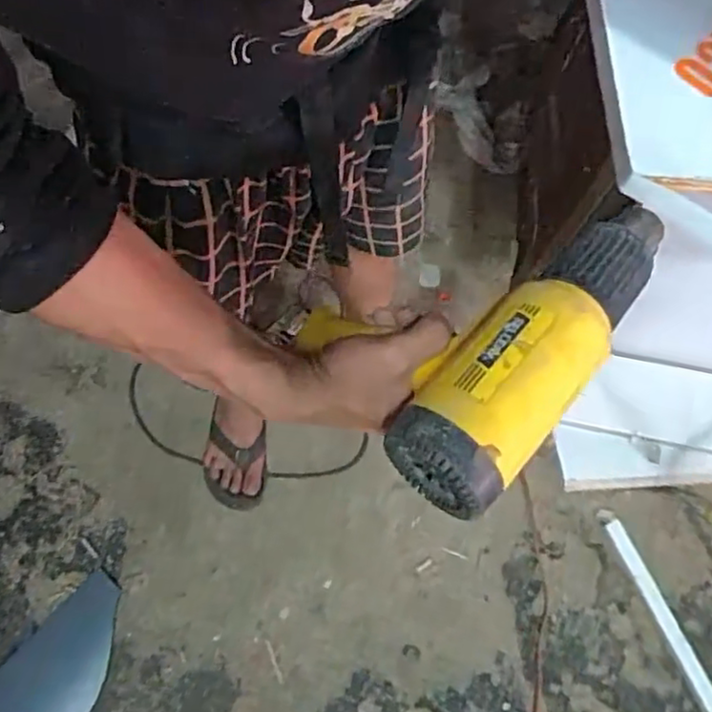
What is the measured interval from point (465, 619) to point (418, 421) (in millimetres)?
899

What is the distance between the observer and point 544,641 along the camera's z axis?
115.1 cm

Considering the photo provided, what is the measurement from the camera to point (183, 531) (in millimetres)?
1138

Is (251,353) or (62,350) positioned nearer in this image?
(251,353)

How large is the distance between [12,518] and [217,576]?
0.383m

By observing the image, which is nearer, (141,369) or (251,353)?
(251,353)

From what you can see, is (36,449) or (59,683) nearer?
(59,683)

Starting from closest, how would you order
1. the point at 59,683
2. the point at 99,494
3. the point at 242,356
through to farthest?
the point at 242,356
the point at 59,683
the point at 99,494

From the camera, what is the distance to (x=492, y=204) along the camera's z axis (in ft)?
4.836

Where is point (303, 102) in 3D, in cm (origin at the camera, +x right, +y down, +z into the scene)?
(-3.6, -17.4, 43.5)

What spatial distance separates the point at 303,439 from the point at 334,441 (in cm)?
5.9

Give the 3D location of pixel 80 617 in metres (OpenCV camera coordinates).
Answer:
(-0.462, 0.434, 1.095)

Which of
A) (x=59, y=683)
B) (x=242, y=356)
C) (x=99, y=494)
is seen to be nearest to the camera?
(x=242, y=356)

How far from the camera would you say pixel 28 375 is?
1.232m

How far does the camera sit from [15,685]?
1.053m

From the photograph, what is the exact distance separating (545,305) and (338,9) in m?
0.209

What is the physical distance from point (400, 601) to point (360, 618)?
0.076m

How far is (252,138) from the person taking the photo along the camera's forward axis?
452 mm

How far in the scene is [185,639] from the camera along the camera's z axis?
108.5 centimetres

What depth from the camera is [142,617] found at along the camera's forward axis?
1.093 metres

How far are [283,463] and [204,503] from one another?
155 millimetres

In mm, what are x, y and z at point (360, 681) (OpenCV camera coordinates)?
(3, 525, 1108)

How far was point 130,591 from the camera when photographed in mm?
1108
